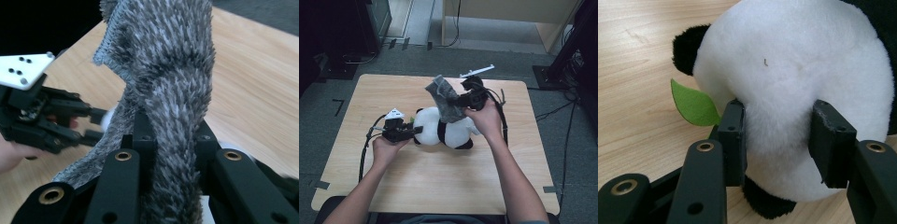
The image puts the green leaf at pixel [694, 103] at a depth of 11.9 centimetres.
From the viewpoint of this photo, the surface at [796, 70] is 9.0 centimetres away.
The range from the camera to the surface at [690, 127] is 16.9 centimetres.
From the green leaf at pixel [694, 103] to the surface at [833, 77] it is 7.7 centimetres.
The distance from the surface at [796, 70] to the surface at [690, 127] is 10.9 centimetres.
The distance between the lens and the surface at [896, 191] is 4.8 centimetres.
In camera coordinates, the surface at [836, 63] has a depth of 9.3 centimetres.
